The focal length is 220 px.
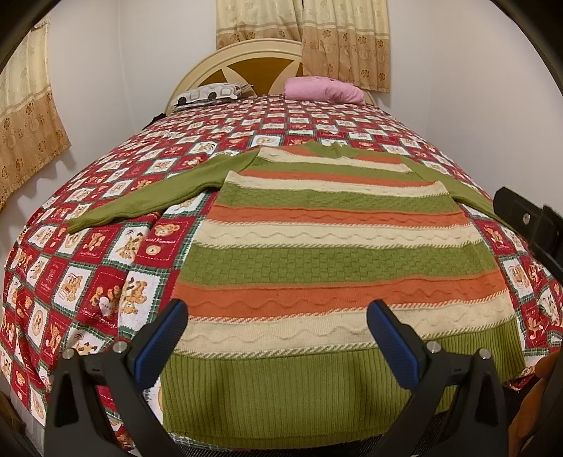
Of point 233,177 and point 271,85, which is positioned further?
point 271,85

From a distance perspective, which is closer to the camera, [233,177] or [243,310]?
[243,310]

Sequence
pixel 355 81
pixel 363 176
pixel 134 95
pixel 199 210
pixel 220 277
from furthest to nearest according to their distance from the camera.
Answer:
pixel 134 95
pixel 355 81
pixel 363 176
pixel 199 210
pixel 220 277

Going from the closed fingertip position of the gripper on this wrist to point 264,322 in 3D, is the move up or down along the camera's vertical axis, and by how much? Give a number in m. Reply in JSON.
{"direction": "down", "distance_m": 0.034}

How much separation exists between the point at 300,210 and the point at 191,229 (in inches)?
5.72

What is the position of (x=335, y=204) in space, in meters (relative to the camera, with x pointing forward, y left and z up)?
(0.281, -0.081, 0.051)

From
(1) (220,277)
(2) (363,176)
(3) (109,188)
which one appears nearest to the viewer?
(1) (220,277)

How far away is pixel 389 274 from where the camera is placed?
7.77 inches

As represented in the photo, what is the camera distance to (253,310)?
18.5 centimetres

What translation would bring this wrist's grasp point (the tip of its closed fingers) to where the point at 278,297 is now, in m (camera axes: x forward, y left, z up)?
(0.061, -0.004, -0.015)

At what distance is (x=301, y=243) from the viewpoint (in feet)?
0.768

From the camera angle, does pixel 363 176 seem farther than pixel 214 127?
No

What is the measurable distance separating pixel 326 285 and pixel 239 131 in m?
0.619

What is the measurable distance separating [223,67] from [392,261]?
1.926m

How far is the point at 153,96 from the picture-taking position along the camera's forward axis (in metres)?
1.471

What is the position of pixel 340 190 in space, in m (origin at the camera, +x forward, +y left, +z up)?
(0.315, -0.101, 0.079)

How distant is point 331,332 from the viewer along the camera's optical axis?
0.163 meters

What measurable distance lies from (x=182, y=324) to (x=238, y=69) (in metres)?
1.933

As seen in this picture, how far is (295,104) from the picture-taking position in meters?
1.046

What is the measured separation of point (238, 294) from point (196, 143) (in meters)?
0.532

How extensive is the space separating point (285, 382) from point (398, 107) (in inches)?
86.23

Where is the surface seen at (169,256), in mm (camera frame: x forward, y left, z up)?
(239, 126, -17)

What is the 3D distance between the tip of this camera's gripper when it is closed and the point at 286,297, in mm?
64

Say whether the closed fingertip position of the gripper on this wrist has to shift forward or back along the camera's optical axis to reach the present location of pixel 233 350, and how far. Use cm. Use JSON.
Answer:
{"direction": "forward", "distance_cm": 3.1}

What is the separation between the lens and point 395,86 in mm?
1326

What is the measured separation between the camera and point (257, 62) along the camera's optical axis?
129.1 cm

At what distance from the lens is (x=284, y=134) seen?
1.804 ft
